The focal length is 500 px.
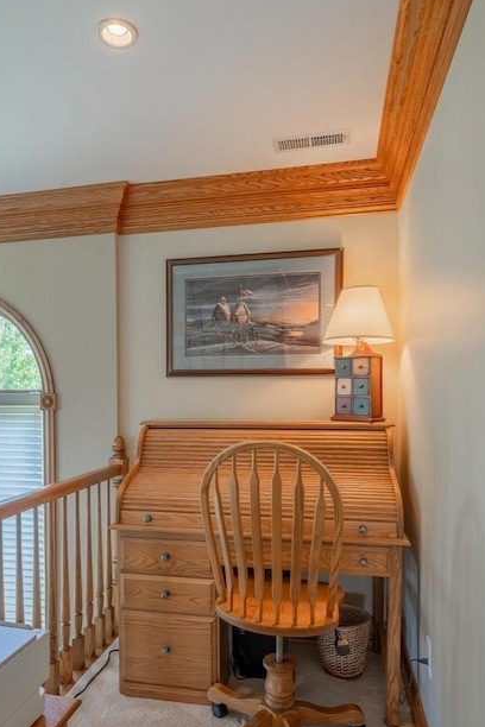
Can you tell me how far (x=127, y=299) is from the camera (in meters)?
2.94

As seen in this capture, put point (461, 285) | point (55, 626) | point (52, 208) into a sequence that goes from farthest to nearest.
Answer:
point (52, 208) > point (55, 626) > point (461, 285)

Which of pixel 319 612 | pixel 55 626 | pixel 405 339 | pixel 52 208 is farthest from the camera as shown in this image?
pixel 52 208

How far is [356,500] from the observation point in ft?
6.50

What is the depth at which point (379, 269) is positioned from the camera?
272 cm

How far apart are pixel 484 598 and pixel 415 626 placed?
43.3 inches

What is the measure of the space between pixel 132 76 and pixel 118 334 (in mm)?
1358

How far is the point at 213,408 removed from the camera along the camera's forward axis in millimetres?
2797

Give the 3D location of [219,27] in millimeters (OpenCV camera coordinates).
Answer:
(-78, -1042, 1680)

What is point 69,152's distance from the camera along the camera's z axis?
8.16 ft

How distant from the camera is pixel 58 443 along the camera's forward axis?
2884 millimetres

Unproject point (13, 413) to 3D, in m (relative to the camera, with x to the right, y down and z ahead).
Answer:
(-1.45, 0.33, 3.09)

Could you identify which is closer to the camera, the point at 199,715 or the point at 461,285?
the point at 461,285

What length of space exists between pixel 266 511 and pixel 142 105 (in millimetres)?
1697

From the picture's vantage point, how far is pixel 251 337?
2.78m

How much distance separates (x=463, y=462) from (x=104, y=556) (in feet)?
6.68

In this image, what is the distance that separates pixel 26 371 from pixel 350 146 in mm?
2208

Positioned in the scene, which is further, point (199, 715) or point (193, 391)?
point (193, 391)

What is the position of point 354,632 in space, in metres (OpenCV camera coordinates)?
(0.50, 1.20, 2.16)

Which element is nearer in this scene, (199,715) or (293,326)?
(199,715)

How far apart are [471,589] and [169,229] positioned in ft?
7.74

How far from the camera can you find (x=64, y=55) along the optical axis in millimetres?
1790

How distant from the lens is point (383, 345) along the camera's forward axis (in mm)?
2751
